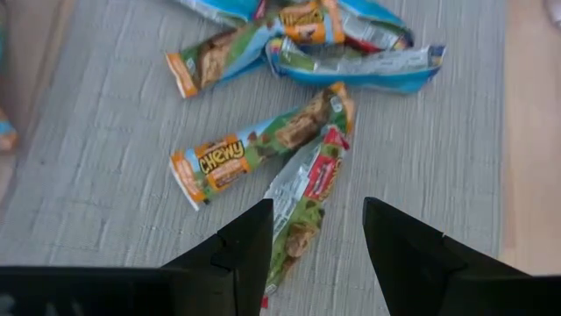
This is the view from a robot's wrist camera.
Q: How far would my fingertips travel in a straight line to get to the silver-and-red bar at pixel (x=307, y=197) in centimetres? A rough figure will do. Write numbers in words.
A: Nine centimetres.
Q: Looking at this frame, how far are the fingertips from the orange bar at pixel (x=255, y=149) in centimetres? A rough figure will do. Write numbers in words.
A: Nine centimetres.
